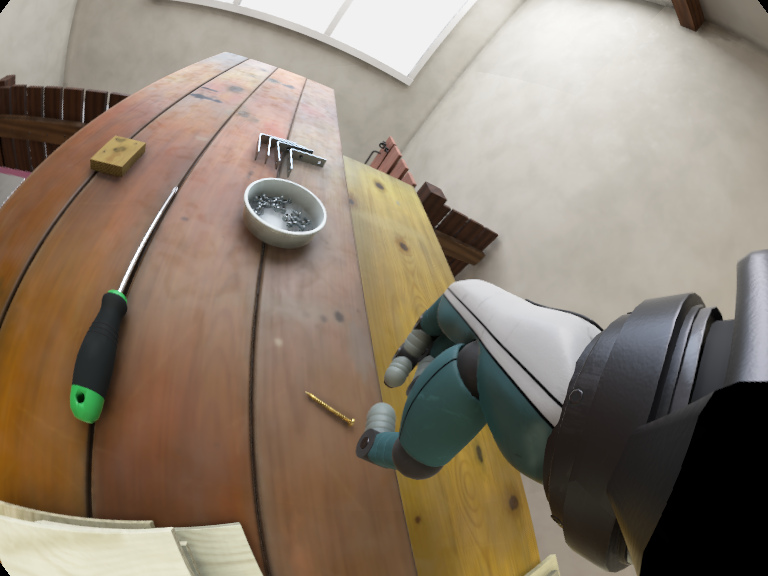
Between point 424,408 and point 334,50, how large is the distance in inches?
92.09

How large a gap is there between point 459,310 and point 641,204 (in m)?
1.167

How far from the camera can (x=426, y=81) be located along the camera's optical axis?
1861mm

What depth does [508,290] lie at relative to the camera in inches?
48.40

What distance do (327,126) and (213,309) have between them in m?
0.529

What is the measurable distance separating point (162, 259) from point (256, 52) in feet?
7.284

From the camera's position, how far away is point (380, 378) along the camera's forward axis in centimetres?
37.2

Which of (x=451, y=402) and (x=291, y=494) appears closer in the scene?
(x=451, y=402)

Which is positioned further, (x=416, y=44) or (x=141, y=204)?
(x=416, y=44)

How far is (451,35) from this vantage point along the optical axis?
1.540 m

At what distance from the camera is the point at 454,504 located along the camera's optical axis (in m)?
0.298

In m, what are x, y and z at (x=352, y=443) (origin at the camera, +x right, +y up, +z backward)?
(-0.024, -0.120, -0.196)

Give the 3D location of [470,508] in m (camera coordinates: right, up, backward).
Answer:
(0.122, -0.310, -0.303)

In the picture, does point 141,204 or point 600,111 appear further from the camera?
point 600,111

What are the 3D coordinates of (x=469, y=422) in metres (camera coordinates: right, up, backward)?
(0.027, -0.043, -0.081)

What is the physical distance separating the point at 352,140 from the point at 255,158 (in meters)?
2.166

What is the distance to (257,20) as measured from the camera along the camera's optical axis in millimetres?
1220

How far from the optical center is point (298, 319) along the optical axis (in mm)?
240

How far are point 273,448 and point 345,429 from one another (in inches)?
2.34

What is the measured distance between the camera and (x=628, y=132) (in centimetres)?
75.5

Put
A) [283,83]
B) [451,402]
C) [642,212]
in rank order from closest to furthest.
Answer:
1. [451,402]
2. [283,83]
3. [642,212]

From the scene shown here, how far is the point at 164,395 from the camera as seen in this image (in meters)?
0.139

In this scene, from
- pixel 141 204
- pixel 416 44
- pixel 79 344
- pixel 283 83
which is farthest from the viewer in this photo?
pixel 416 44
